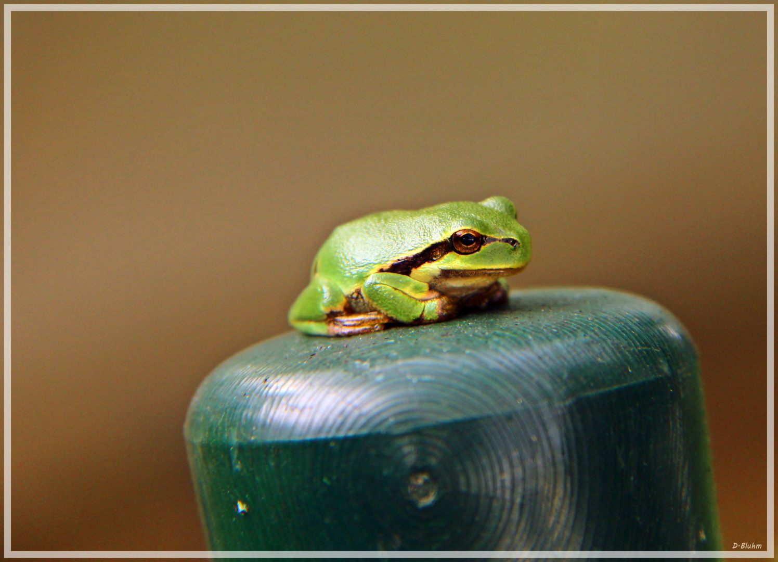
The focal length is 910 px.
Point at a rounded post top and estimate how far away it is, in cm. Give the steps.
Position in the image: (442, 369)
Endpoints: (189, 412), (683, 330)
Size in the image = sqrt((683 - 189)^2 + (412 - 330)^2) = 501 px
True size: about 6.4 cm
Depth = focal length * true size / size in the image = 910 * 6.4 / 501 = 11.6 cm
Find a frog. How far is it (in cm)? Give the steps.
Position in the image: (412, 268)
Endpoints: (291, 307), (527, 233)
Size in the image = sqrt((527 - 291)^2 + (307 - 233)^2) = 247 px
True size: about 3.7 cm
Depth = focal length * true size / size in the image = 910 * 3.7 / 247 = 13.6 cm
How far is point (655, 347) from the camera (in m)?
0.121
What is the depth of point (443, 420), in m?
0.106
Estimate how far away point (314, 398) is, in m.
0.112
